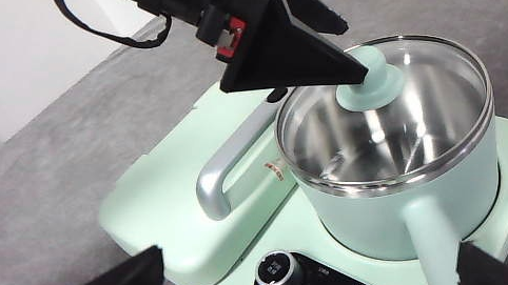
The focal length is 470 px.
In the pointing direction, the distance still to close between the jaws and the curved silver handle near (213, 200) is 24 cm.
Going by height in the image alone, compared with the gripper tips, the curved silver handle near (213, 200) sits higher.
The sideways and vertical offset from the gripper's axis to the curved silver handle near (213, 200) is 8 cm to the left and 11 cm down.
